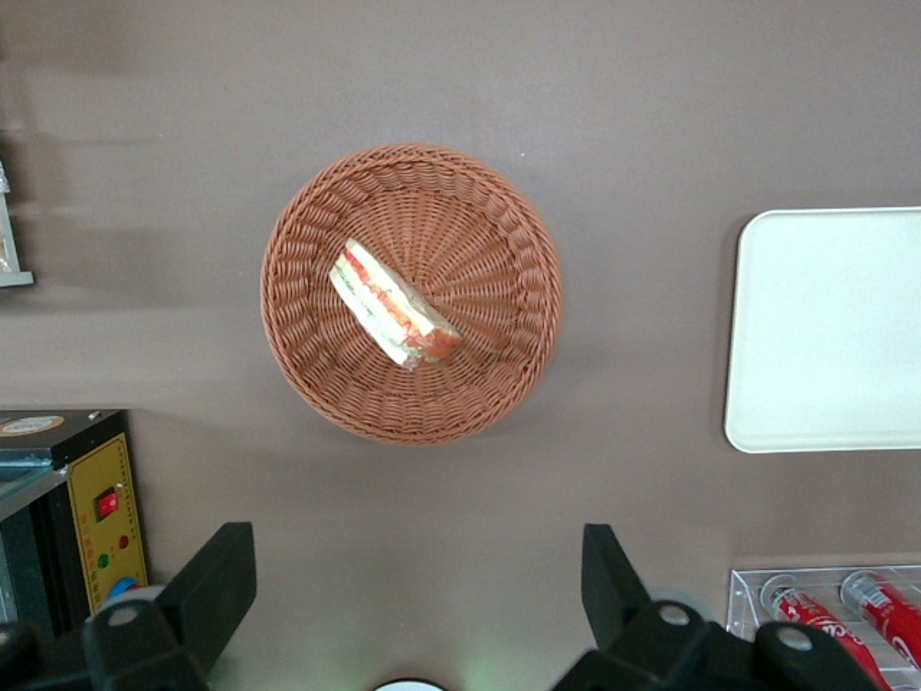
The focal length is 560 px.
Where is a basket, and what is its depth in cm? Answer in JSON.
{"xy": [310, 382], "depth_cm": 57.2}
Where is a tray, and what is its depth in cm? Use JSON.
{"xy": [833, 331], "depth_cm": 60.1}
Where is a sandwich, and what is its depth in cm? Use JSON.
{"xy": [393, 305], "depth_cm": 49.5}
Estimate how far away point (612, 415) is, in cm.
62.3
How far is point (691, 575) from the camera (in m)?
0.67
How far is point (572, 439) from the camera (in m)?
0.63
